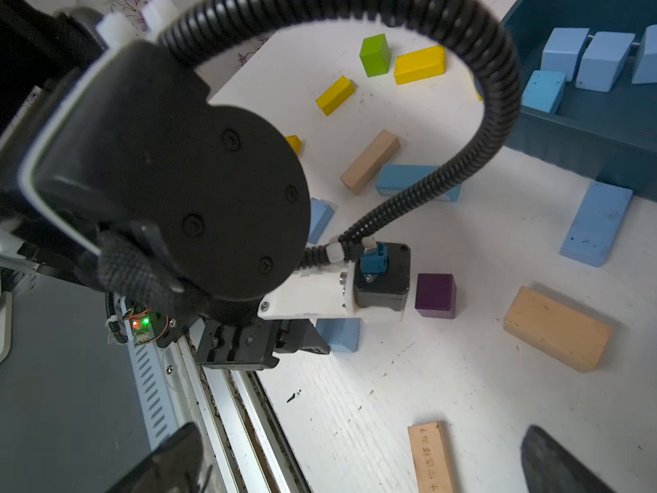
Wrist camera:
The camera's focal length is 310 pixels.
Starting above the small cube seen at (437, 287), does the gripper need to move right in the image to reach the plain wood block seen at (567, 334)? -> yes
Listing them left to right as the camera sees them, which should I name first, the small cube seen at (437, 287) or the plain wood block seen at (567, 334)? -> the small cube
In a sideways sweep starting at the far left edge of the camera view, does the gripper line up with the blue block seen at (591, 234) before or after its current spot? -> after
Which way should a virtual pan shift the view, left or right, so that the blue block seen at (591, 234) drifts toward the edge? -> left
